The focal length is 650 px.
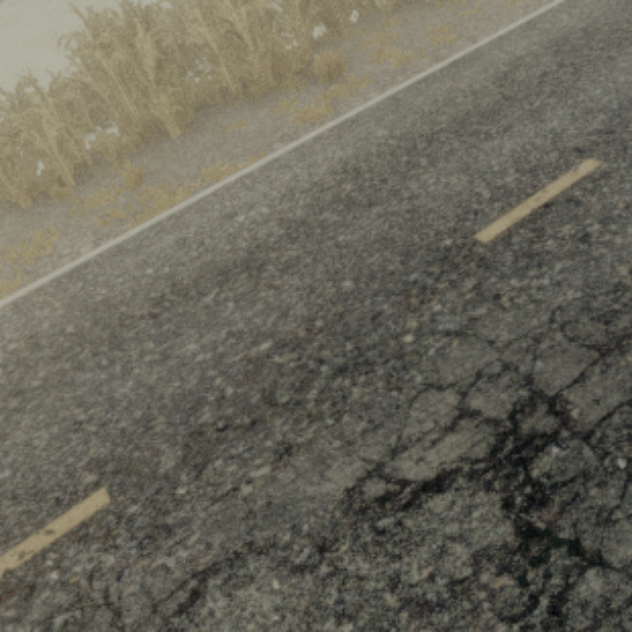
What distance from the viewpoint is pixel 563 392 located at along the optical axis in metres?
5.00

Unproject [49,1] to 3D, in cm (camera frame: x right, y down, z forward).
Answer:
(-816, -984, 2092)

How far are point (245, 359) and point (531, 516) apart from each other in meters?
2.91

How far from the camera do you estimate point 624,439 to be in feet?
15.1

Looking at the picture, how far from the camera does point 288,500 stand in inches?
197

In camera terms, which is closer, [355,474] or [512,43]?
[355,474]

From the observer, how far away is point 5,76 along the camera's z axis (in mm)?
17056

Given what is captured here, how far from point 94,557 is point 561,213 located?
519 centimetres

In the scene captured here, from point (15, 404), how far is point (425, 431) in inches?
157

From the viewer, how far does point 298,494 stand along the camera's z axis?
501 centimetres

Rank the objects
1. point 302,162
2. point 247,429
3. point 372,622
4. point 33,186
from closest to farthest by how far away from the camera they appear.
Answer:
point 372,622
point 247,429
point 302,162
point 33,186

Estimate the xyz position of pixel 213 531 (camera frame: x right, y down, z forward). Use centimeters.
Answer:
(-73, 158, 500)

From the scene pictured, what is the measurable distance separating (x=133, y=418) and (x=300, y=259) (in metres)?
2.31

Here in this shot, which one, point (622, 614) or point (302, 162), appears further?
point (302, 162)

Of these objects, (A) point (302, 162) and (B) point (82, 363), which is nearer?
(B) point (82, 363)

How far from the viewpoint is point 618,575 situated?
402 centimetres

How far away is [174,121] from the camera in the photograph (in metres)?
10.3

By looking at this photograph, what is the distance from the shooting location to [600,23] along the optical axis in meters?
9.24

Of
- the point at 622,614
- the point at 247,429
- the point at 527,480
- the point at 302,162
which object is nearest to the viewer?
the point at 622,614

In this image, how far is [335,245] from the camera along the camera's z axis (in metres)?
7.03

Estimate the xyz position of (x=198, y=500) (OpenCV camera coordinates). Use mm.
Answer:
(-875, 1413, 5217)

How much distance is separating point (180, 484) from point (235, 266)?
2.68 m

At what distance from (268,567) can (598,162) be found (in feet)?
17.5
